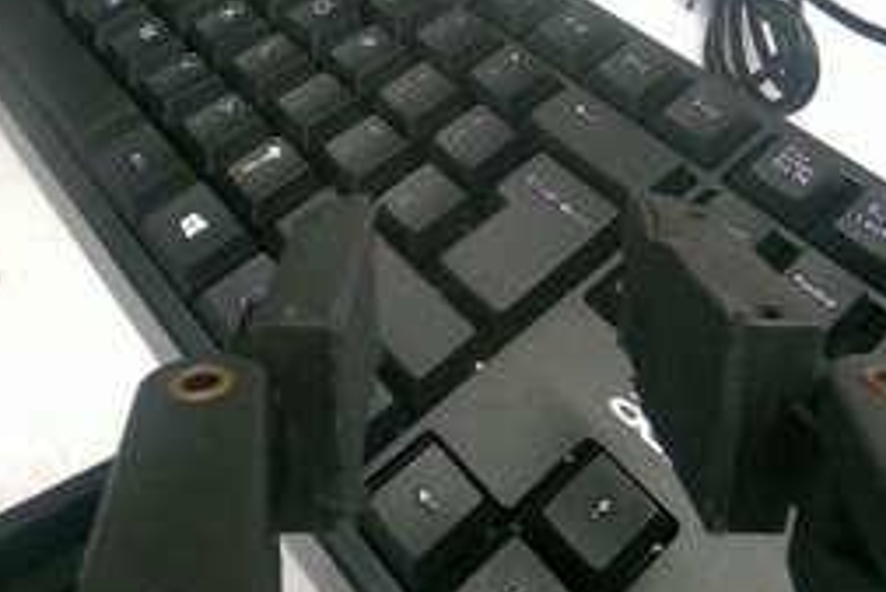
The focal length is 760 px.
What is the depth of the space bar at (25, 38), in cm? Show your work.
Real size ≈ 1.6 cm
Opposite edges: (7, 54), (55, 14)
Size in pixels = sqrt((55 - 7)^2 + (54 - 14)^2) = 62 px
Depth = focal length * real size / size in pixels = 760 * 1.6 / 62 = 19.6 cm
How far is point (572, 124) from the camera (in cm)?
16.2
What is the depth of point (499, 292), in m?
0.139
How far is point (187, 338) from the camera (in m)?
0.143
